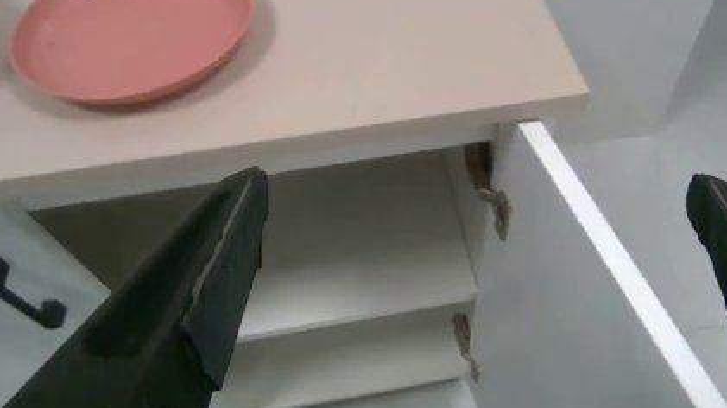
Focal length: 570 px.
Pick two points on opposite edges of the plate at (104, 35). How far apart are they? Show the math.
Real span: about 16.4 cm
Endpoints: (10, 54), (252, 6)
Span in pixels = sqrt((252 - 10)^2 + (54 - 6)^2) = 247 px
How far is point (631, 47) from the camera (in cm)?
119.5
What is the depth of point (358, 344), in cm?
94.2
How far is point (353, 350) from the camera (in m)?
0.939
